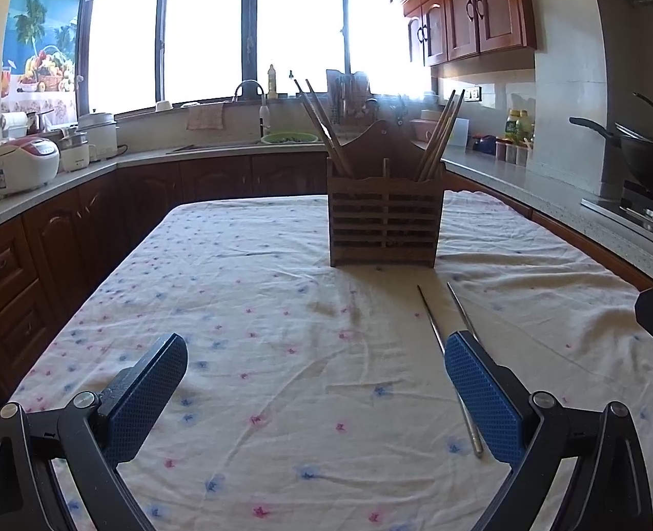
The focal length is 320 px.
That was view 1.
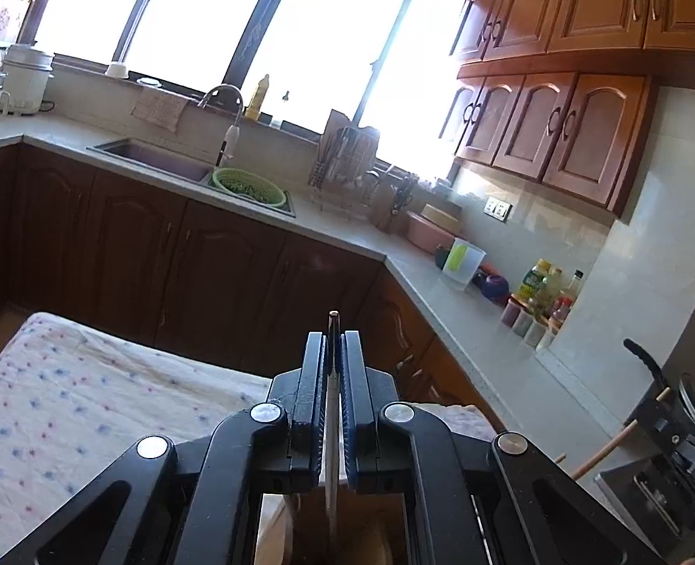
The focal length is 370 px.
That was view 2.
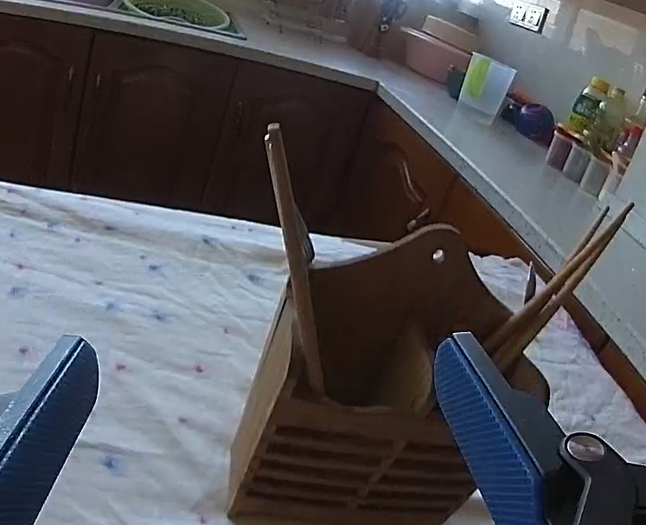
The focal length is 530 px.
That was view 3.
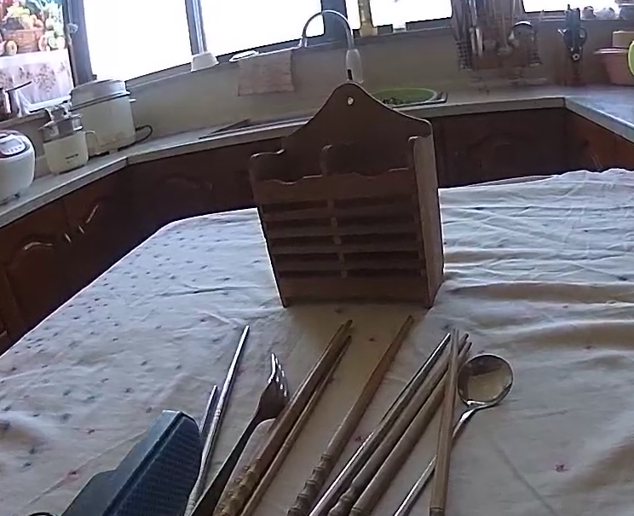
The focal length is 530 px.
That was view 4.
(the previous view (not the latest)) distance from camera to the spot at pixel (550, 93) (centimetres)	144.3
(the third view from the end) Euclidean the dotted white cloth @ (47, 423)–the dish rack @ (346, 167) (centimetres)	143.5
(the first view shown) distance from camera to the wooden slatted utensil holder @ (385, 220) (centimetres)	38.5
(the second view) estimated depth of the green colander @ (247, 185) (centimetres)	134.5
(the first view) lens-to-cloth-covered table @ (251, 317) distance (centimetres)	30.9
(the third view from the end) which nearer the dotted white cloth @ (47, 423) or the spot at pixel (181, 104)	dotted white cloth @ (47, 423)
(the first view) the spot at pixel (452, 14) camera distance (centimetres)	109.5
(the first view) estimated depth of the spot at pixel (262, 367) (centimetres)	24.6
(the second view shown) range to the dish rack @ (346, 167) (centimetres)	151.7
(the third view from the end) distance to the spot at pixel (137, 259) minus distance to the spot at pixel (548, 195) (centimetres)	-20.4
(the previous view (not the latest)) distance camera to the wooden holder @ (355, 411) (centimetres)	24.9
